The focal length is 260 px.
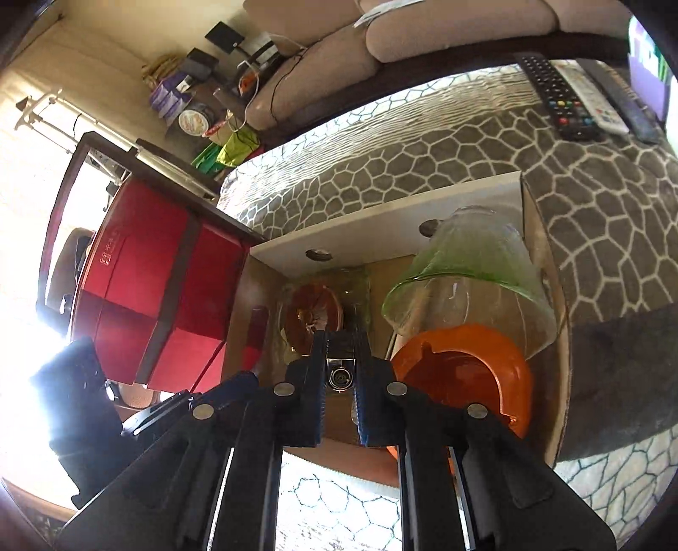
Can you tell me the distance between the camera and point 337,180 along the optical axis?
32.5 centimetres

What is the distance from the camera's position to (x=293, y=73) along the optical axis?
0.76 metres

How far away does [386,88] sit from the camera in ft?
2.28

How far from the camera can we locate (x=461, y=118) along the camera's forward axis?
23.9 centimetres

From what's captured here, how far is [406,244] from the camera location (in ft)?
0.67

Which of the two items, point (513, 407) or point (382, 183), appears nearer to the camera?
point (513, 407)

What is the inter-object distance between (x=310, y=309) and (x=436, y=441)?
6.66 inches

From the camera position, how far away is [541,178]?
0.16 meters

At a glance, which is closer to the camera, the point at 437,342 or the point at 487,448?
the point at 487,448

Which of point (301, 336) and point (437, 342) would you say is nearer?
point (437, 342)

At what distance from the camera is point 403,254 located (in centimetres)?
21.8

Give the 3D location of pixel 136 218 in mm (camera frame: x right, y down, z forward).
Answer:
(-183, -50, 183)

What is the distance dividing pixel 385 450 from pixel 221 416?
15.7 cm

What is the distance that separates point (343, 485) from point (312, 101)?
3.358 ft

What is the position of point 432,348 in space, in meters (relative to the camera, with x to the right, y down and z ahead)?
(0.048, 0.038, 0.124)

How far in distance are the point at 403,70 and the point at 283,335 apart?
2.705ft

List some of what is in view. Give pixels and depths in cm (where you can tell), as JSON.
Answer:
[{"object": "glass bowl", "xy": [470, 284]}, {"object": "box", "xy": [382, 221], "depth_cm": 18.2}, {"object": "patterned lighter", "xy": [340, 375], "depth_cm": 9.8}]

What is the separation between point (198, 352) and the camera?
234 mm
